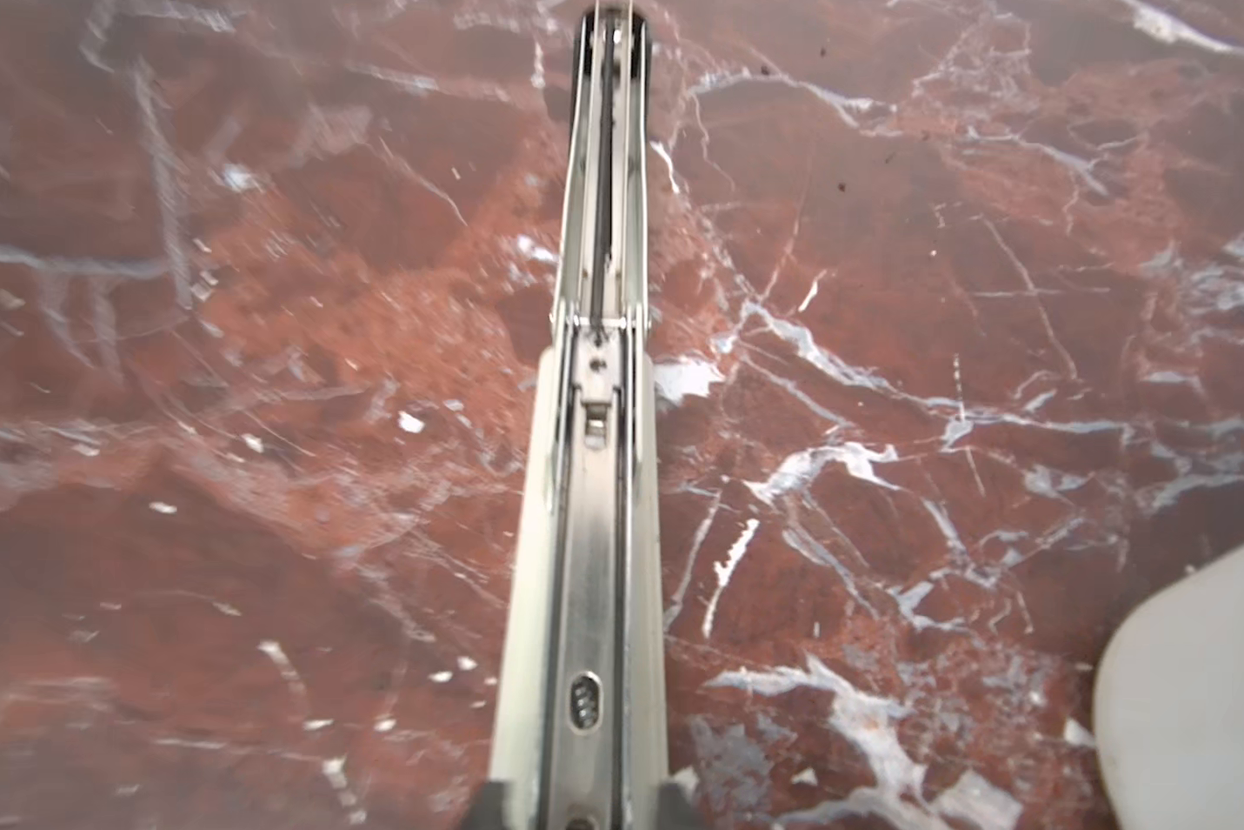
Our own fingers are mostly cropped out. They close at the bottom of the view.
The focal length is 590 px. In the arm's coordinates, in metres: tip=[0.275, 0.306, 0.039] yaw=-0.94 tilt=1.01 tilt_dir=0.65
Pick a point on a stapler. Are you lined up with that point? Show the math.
Stapler: at (598, 535)
Where the gripper would land if lowered straight down: (565, 810)
Gap right in the picture: about 0.006 m
Gap up in the picture: about 0.045 m
Picture right, in the arm's axes = (cos(yaw), sin(yaw)) = (cos(-0.94), sin(-0.94)) = (0.590, -0.808)
Picture up, in the arm's axes = (-sin(yaw), cos(yaw)) = (0.808, 0.590)
Move = gap right * picture right + gap up * picture up = 0.006 * (0.590, -0.808) + 0.045 * (0.808, 0.590) = (0.040, 0.022) m
Goal = tip + move = (0.275, 0.306) + (0.040, 0.022) = (0.315, 0.328) m
Length of the move = sqrt(0.040^2 + 0.022^2) = 0.046 m
Lined up (within 0.02 m)? 0.046 >= 0.02, so no
